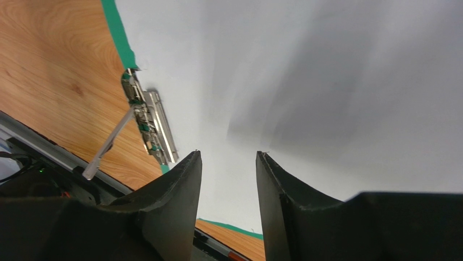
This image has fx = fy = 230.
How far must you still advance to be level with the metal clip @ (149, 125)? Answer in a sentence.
The gripper's remaining advance to be level with the metal clip @ (149, 125) is 2.0 in.
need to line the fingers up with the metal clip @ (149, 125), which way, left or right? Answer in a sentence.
The metal clip @ (149, 125) is positioned to the gripper's left.
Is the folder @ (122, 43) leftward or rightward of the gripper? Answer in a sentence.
Compared with the jaws, the folder @ (122, 43) is off to the left.
